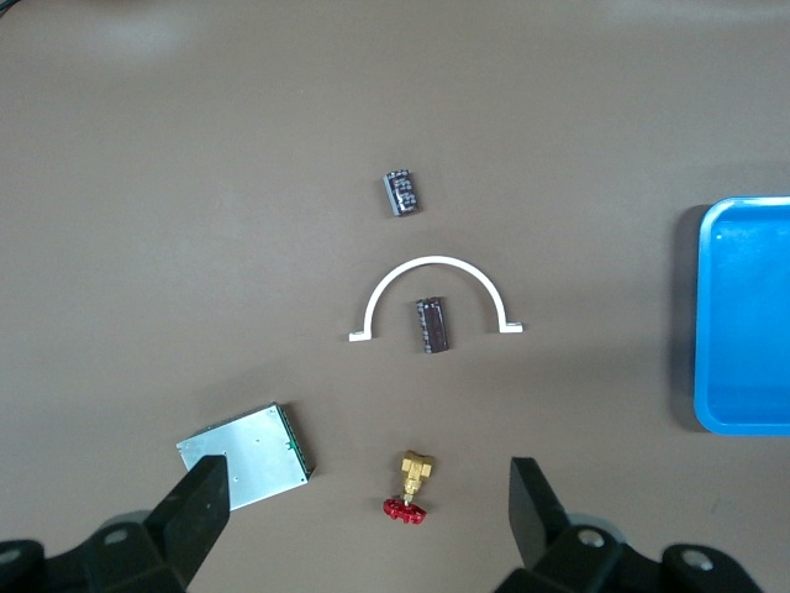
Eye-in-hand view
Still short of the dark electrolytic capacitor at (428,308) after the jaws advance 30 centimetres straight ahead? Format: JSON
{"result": true}
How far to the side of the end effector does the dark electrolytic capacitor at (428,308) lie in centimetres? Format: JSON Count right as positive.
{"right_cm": 4.3}
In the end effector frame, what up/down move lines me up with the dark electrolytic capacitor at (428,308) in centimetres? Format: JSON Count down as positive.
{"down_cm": -2.2}
